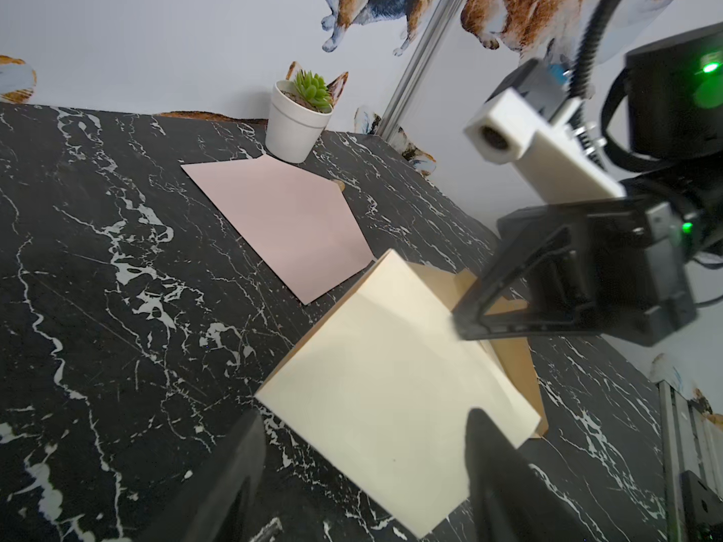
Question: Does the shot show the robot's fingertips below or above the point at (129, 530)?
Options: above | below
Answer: above

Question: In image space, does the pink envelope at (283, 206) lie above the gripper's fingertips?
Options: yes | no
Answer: yes

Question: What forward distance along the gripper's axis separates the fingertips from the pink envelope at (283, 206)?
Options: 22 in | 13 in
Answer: 13 in

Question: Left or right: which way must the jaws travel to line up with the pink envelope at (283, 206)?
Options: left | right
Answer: left

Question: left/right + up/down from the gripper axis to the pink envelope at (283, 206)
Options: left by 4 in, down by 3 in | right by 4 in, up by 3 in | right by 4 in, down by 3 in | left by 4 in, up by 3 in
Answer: left by 4 in, down by 3 in

